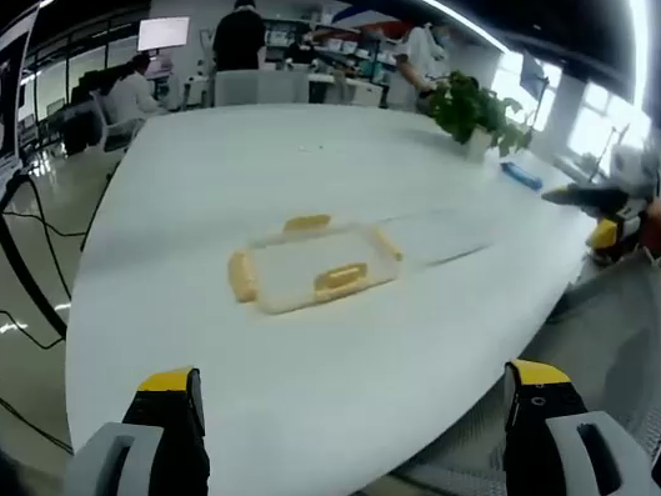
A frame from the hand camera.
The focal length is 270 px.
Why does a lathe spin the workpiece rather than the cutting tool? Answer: Spinning the workpiece against a tool that doesn't rotate lets the lathe cut round, symmetrical shapes evenly.
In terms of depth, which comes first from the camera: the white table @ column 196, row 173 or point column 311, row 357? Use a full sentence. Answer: Measured from the camera, the closer of the white table @ column 196, row 173 and point column 311, row 357 is point column 311, row 357.
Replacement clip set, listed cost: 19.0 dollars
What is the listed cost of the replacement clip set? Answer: The replacement clip set is listed at 19.0 dollars.
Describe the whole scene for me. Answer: A large white table fills most of the view, with a clear, yellow-edged container on it and a green potted plant toward the far right. Several people are around other desks in the background of what looks like an office or lab. Black and yellow gripper parts show at the bottom and right edges.
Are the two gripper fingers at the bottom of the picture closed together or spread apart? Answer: The two gripper fingers are spread wide apart.
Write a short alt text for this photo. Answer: A gripper's view of a white table holding a clear container with yellowish clips, with people working in the background.
